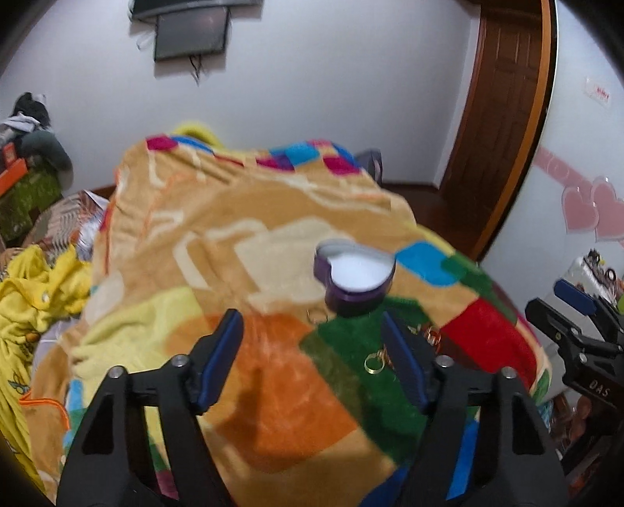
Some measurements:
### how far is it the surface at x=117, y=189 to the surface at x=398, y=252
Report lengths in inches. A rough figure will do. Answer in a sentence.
The direct distance between the surface at x=117, y=189 and the surface at x=398, y=252 works out to 27 in.

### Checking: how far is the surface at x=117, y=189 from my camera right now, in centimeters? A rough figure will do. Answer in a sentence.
From the viewpoint of this photo, the surface at x=117, y=189 is 47 cm away.

